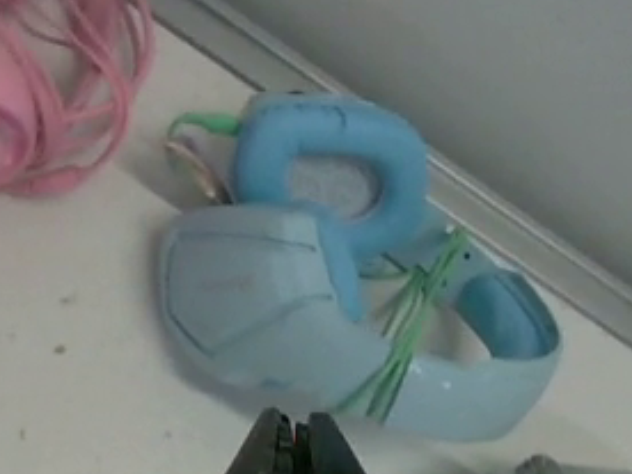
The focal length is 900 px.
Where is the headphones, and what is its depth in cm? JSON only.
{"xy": [264, 307], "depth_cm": 41.1}
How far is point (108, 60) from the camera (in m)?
0.458
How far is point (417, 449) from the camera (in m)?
0.521
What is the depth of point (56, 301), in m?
0.468
